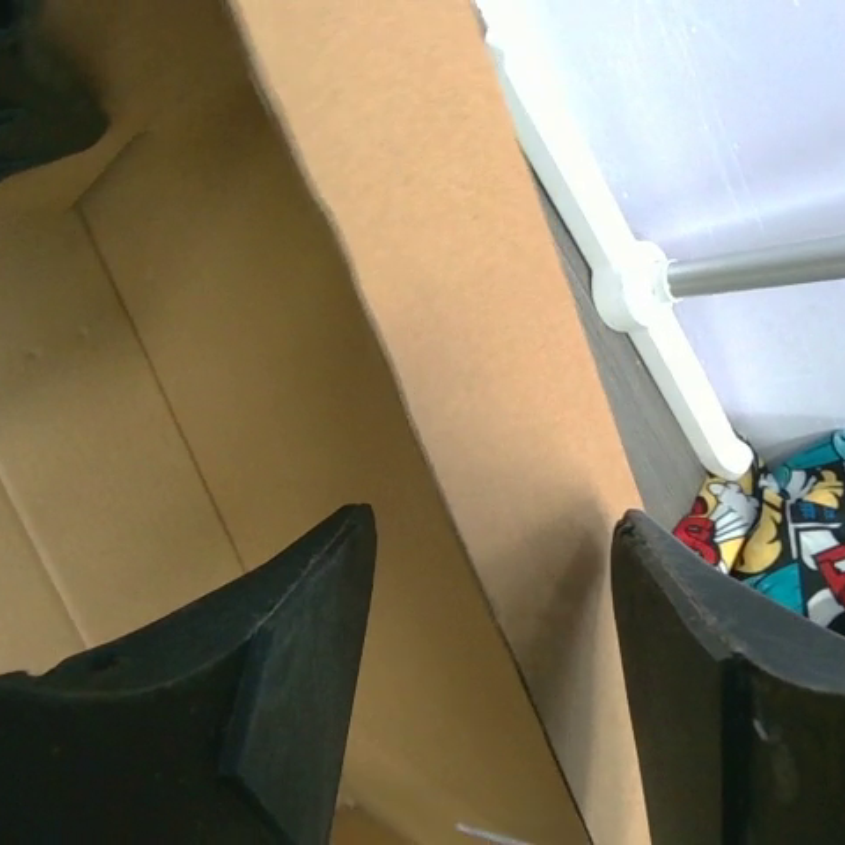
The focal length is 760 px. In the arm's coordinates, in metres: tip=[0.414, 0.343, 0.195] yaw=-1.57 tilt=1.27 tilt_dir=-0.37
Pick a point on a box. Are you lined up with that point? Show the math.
Box: at (229, 333)
Spot straight below the gripper: (487, 524)
Gap right in the image ≈ -0.003 m
Gap up in the image ≈ 0.063 m
Image right, in the arm's axes = (cos(yaw), sin(yaw)) = (cos(-1.57), sin(-1.57)) = (0.001, -1.000)
Image up, in the arm's axes = (-sin(yaw), cos(yaw)) = (1.000, 0.001)
Move = gap right · image right + gap up · image up = -0.003 · (0.001, -1.000) + 0.063 · (1.000, 0.001) = (0.063, 0.003) m
Target = tip + move = (0.414, 0.343) + (0.063, 0.003) = (0.477, 0.346) m
Length of the move = √(0.063² + 0.003²) = 0.063 m
Lined up (within 0.02 m)? 0.063 ≥ 0.02, so no
